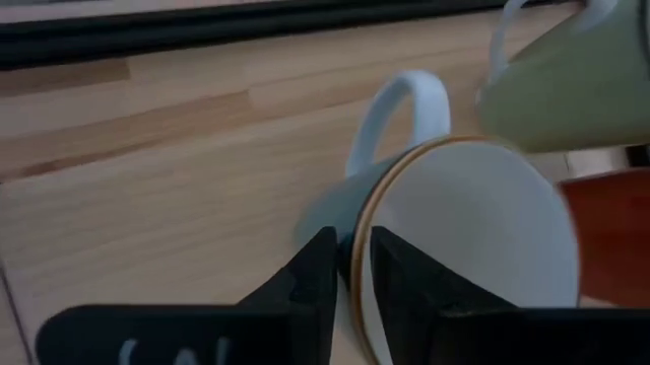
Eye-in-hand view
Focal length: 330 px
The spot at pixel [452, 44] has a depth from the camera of 31.4 centimetres.
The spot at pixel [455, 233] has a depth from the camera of 12.4 centimetres.
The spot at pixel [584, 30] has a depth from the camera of 17.7 centimetres.
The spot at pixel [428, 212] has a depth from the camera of 11.9 centimetres.
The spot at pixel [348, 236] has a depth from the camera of 10.2 centimetres.
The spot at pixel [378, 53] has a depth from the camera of 28.8 centimetres.
